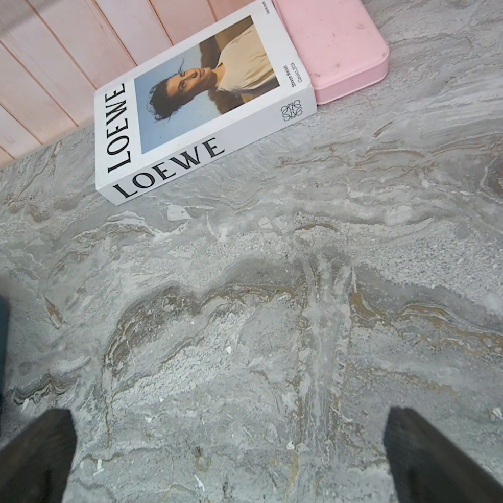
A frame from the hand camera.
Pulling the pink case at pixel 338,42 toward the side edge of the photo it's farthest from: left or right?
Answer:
Left
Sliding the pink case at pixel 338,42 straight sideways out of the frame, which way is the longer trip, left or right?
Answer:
Left
